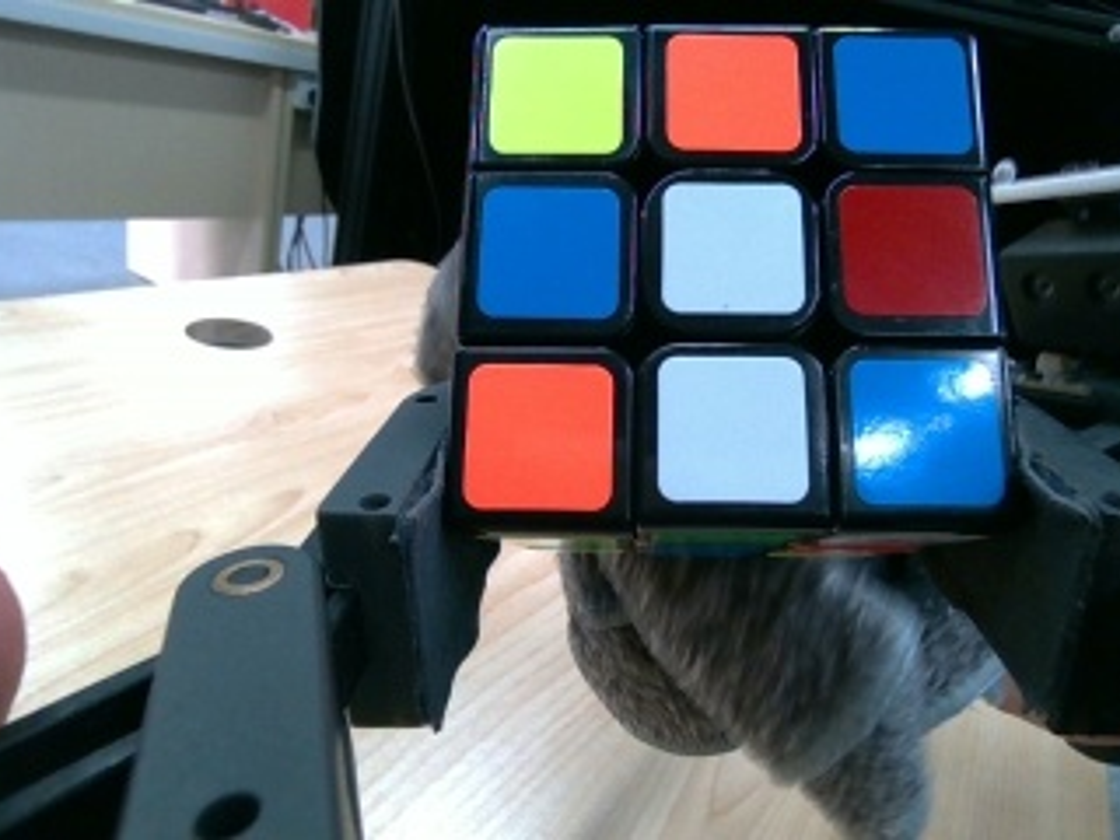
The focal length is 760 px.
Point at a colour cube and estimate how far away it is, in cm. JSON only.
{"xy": [729, 365], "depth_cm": 8.3}
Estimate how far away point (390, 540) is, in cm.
7.2
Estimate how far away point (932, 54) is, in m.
0.090
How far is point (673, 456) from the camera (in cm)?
8.1
